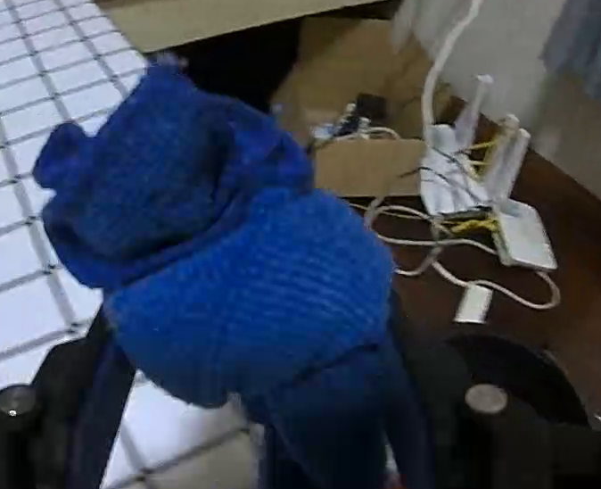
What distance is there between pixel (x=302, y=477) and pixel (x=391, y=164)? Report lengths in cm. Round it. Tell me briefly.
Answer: 84 cm
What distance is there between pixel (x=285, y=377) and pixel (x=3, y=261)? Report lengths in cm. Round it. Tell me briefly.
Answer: 21 cm
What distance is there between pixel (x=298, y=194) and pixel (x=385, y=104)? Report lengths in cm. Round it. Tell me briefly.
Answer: 102 cm
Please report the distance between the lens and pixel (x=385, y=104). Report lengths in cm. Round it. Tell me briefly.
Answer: Close to 106 cm.
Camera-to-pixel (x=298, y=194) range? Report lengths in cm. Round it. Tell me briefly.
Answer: About 10 cm.
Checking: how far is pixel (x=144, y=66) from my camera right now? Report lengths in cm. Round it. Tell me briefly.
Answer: 38 cm or so.
